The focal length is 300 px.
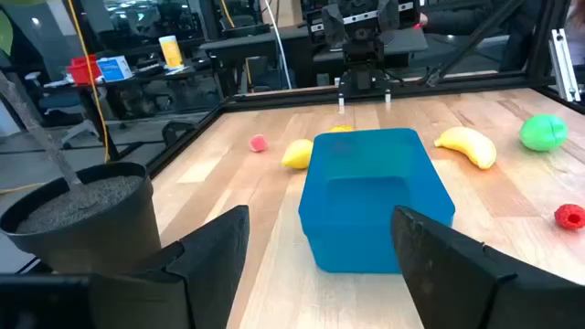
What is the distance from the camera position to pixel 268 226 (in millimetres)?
348

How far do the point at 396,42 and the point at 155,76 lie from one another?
171.4 centimetres

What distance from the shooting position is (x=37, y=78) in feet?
11.36

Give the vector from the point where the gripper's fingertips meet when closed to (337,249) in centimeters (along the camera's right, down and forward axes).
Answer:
(2.7, 5.3, 15.0)

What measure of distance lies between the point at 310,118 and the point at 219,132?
0.664 ft

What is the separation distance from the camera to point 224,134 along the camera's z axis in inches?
25.28

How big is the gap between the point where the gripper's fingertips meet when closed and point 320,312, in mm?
165

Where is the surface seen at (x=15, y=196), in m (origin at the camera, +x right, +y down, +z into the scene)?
(-2.480, 0.248, 2.593)

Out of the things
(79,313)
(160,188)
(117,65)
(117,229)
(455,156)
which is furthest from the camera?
(117,65)

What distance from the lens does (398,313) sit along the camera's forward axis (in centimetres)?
23.1

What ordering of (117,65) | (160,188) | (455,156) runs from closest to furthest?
(455,156), (160,188), (117,65)

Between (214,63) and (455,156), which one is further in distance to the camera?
(214,63)

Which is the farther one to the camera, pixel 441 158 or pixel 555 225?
pixel 441 158

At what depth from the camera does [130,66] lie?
2.31m

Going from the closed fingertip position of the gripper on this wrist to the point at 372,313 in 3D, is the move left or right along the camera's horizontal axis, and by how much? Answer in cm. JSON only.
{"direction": "right", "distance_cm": 5.1}

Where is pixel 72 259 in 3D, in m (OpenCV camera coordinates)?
(-0.187, 0.077, 0.246)

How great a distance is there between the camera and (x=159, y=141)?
3.26m

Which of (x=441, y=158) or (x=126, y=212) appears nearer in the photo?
(x=126, y=212)

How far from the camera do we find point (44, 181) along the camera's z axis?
2.73 m

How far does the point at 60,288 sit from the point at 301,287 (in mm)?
252

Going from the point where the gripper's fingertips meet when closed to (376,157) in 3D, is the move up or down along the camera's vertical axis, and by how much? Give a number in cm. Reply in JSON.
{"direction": "up", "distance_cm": 3.3}

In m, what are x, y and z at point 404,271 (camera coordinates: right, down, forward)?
(0.035, 0.033, 0.094)

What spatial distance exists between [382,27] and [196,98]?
366.1cm

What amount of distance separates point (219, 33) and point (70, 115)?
3.68 m

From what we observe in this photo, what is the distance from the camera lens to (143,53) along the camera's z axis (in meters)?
2.87

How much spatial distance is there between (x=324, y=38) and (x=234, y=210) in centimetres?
50.9

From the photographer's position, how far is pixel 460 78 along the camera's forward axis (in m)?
0.71
